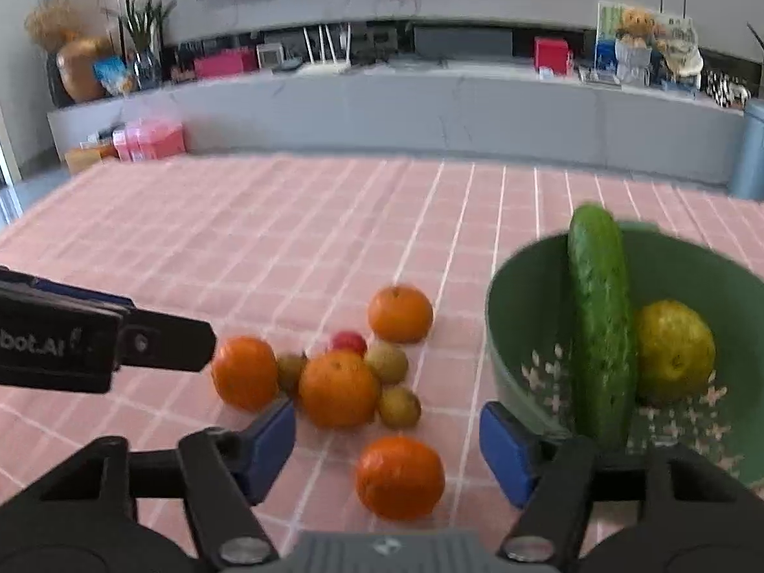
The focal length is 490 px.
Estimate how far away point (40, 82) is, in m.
2.07
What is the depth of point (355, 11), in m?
1.70
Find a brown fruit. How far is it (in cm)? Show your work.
Position in the image: (383, 357)
Endpoints: (371, 346), (403, 378)
Span in pixels = sqrt((403 - 371)^2 + (378 - 346)^2) = 45 px
Real span ≈ 2.8 cm
Distance = focal length * real span / span in pixels = 490 * 2.8 / 45 = 30.5 cm
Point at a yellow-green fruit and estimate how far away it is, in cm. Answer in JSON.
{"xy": [674, 339], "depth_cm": 23.2}
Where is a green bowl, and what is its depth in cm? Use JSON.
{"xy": [757, 421], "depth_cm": 21.5}
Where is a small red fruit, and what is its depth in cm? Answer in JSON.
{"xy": [348, 339], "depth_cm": 30.4}
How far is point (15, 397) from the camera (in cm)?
29.0
